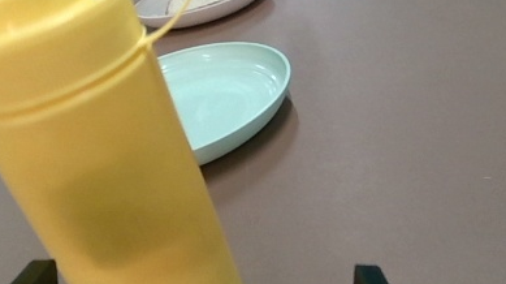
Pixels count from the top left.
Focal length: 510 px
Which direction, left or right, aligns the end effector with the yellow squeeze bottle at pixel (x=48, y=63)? The answer is left.
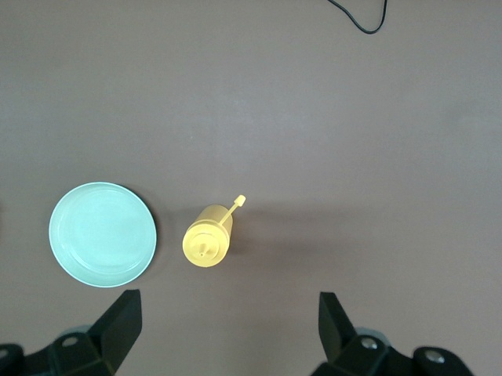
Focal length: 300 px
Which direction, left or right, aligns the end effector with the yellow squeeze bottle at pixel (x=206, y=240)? The answer is left.
